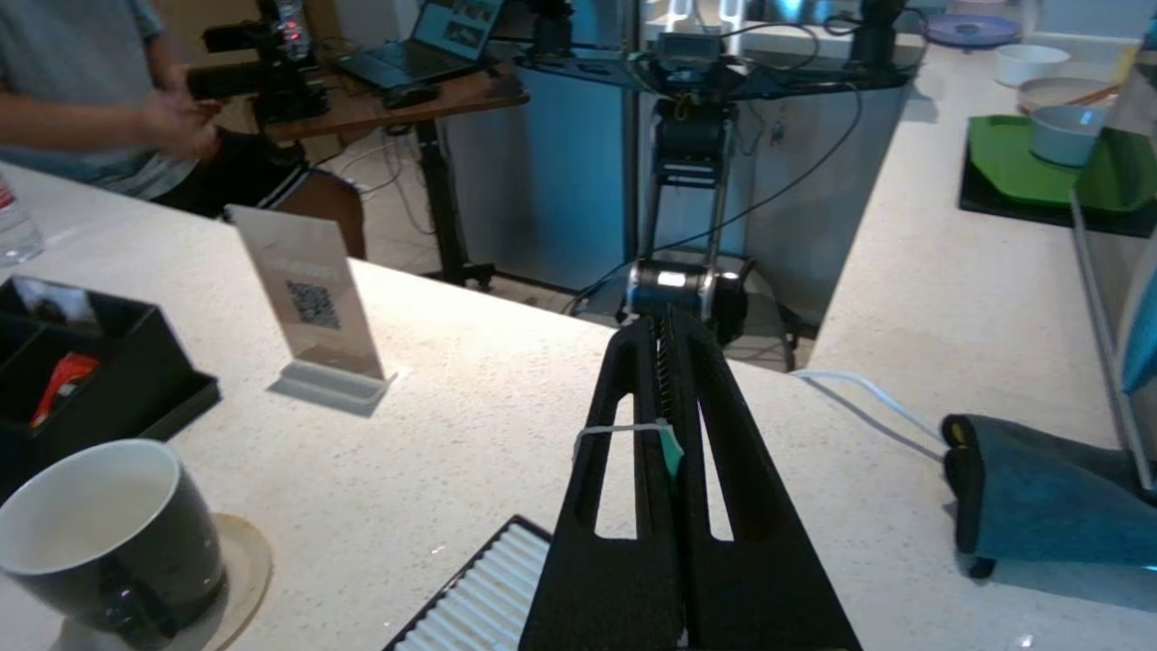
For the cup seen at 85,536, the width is 12.0 centimetres.
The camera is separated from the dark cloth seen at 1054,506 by 38.2 centimetres.
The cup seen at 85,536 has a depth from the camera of 36.4 centimetres.
